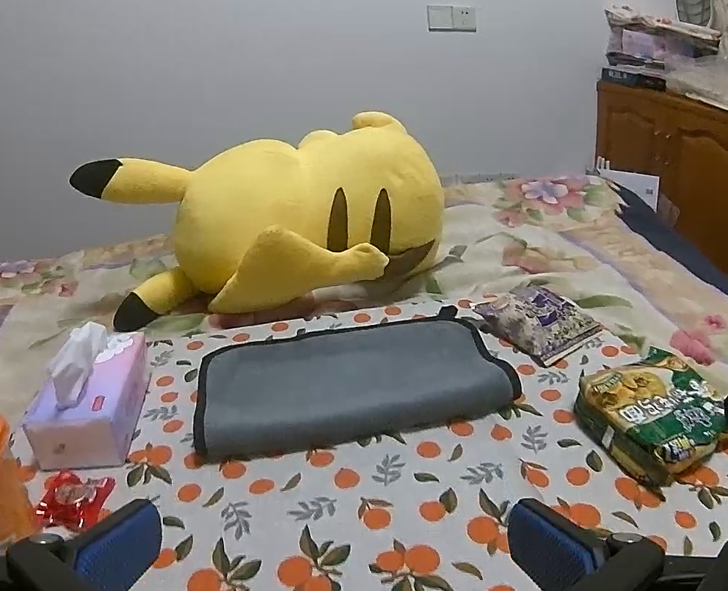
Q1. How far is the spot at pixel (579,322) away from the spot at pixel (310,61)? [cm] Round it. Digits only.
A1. 136

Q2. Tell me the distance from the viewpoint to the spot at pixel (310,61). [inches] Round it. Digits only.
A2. 65

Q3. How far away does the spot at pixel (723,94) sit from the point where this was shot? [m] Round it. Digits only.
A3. 1.28

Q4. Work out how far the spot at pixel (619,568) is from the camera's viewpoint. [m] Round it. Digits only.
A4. 0.08

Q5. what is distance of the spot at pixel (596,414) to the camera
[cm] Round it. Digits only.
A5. 44

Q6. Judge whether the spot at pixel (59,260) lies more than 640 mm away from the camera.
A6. yes

